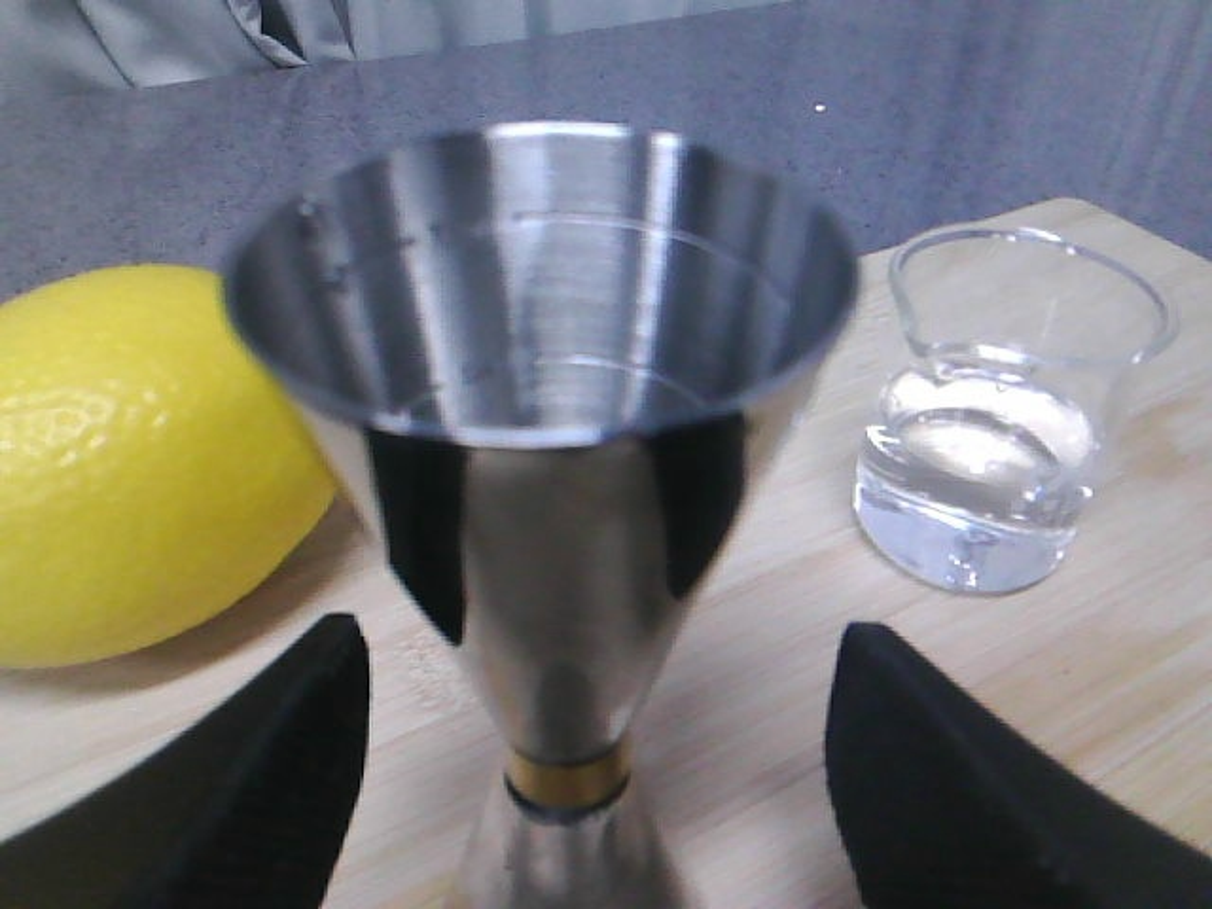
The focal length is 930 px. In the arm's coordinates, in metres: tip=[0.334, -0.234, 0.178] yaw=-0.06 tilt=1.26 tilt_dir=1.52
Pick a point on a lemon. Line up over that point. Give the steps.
Lemon: at (161, 472)
Going straight down, the gripper lands at: (603, 681)
Error right in the picture ~ -0.072 m
Error up in the picture ~ 0.043 m
Picture right, in the arm's axes = (cos(yaw), sin(yaw)) = (cos(-0.06), sin(-0.06)) = (0.998, -0.060)
Picture up, in the arm's axes = (-sin(yaw), cos(yaw)) = (0.060, 0.998)
Move = error right * picture right + error up * picture up = -0.072 * (0.998, -0.060) + 0.043 * (0.060, 0.998) = (-0.069, 0.047) m
New position = tip + move = (0.334, -0.234) + (-0.069, 0.047) = (0.265, -0.187) m
Distance to move = sqrt((-0.069)**2 + 0.047**2) = 0.083 m
Lined up before the move (within 0.02 m)? 0.083 >= 0.02, so no
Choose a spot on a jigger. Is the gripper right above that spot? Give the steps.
Jigger: at (544, 336)
Going straight down, the gripper lands at: (603, 681)
Error right in the picture ~ -0.008 m
Error up in the picture ~ 0.009 m
Picture right, in the arm's axes = (cos(yaw), sin(yaw)) = (cos(-0.06), sin(-0.06)) = (0.998, -0.060)
Picture up, in the arm's axes = (-sin(yaw), cos(yaw)) = (0.060, 0.998)
Move = error right * picture right + error up * picture up = -0.008 * (0.998, -0.060) + 0.009 * (0.060, 0.998) = (-0.007, 0.009) m
New position = tip + move = (0.334, -0.234) + (-0.007, 0.009) = (0.327, -0.225) m
Distance to move = sqrt((-0.007)**2 + 0.009**2) = 0.011 m
Lined up (within 0.02 m)? 0.011 < 0.02, so yes
